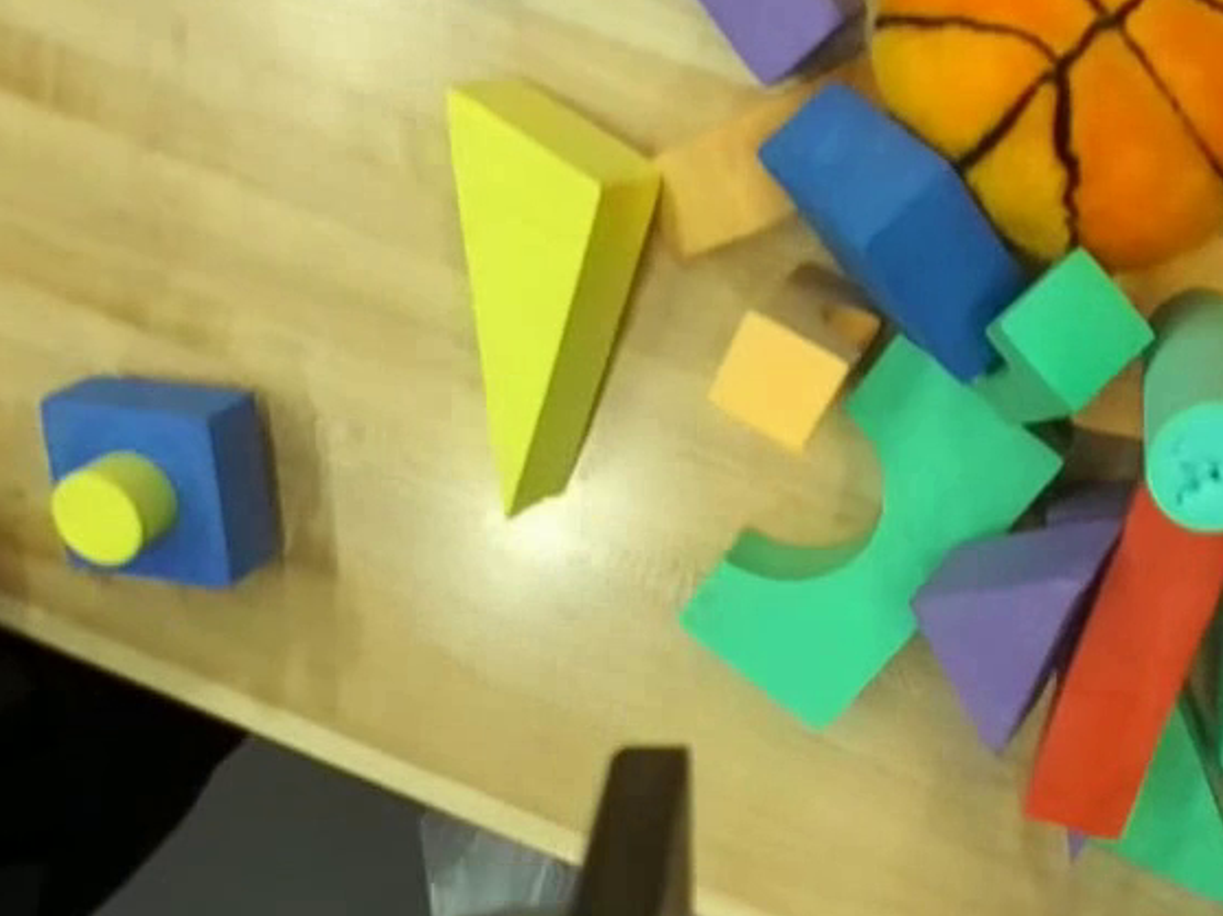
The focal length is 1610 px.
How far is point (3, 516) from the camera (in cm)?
72.2
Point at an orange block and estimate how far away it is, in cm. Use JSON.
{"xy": [1173, 564], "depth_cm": 53.2}
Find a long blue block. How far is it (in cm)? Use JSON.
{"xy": [882, 196], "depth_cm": 48.1}
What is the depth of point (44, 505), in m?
0.71
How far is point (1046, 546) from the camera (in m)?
0.55
